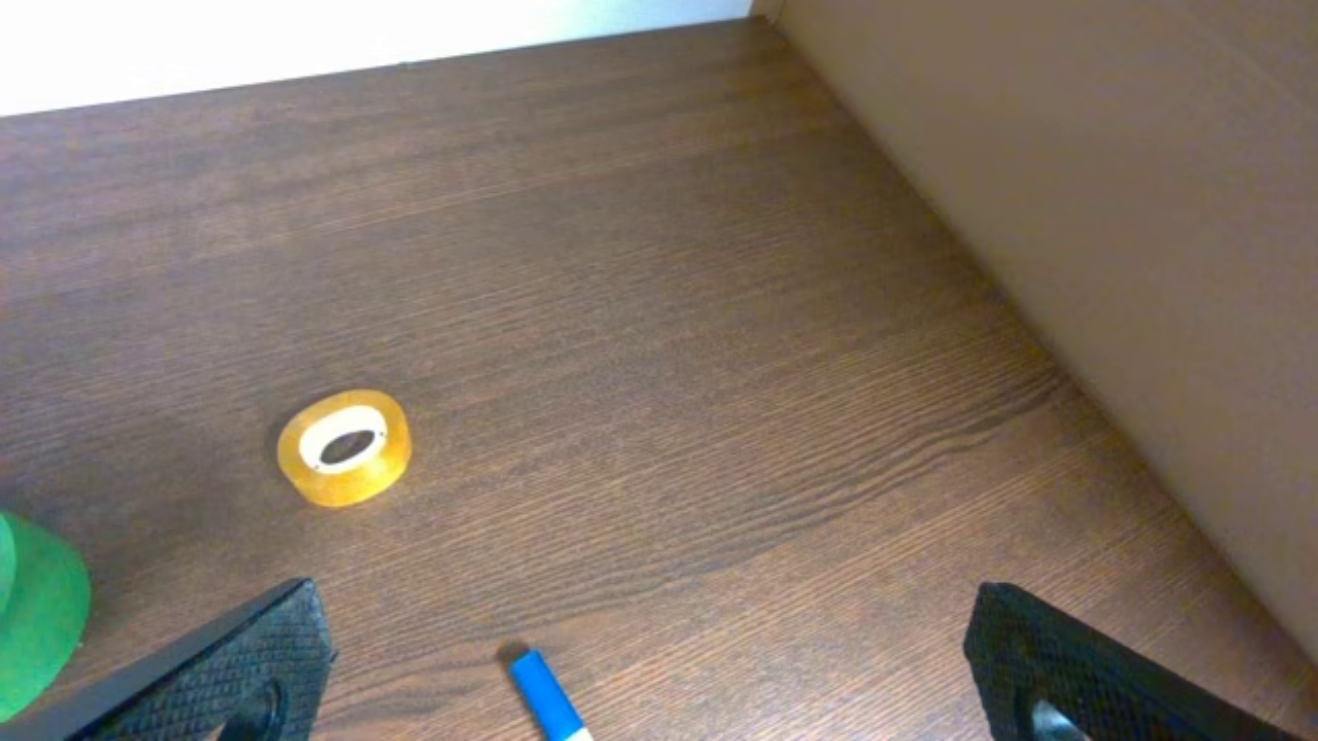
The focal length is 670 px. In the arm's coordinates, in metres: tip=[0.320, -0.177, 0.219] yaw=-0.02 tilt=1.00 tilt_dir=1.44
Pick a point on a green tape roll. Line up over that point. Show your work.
Green tape roll: pixel (44, 573)
Spot straight below the gripper: (560, 730)
Offset right in the picture ≈ -0.206 m
Offset up in the picture ≈ 0.048 m
Picture right, in the arm's axes = (cos(yaw), sin(yaw)) = (cos(-0.02), sin(-0.02)) = (1.000, -0.020)
Picture up, in the arm's axes = (-sin(yaw), cos(yaw)) = (0.020, 1.000)
Move = offset right × picture right + offset up × picture up = -0.206 × (1.000, -0.020) + 0.048 × (0.020, 1.000) = (-0.205, 0.052) m
New position = tip + move = (0.320, -0.177) + (-0.205, 0.052) = (0.115, -0.125) m
Length of the move = √((-0.205)² + 0.052²) = 0.211 m
Lined up before the move (within 0.02 m)? 0.211 ≥ 0.02, so no
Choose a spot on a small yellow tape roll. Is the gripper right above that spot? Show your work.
Small yellow tape roll: pixel (336, 480)
Spot straight below the gripper: (560, 730)
Offset right in the picture ≈ -0.113 m
Offset up in the picture ≈ 0.100 m
Picture right, in the arm's axes = (cos(yaw), sin(yaw)) = (cos(-0.02), sin(-0.02)) = (1.000, -0.020)
Picture up, in the arm's axes = (-sin(yaw), cos(yaw)) = (0.020, 1.000)
Move = offset right × picture right + offset up × picture up = -0.113 × (1.000, -0.020) + 0.100 × (0.020, 1.000) = (-0.111, 0.102) m
New position = tip + move = (0.320, -0.177) + (-0.111, 0.102) = (0.209, -0.075) m
Length of the move = √((-0.111)² + 0.102²) = 0.151 m
Lined up (within 0.02 m)? 0.151 ≥ 0.02, so no
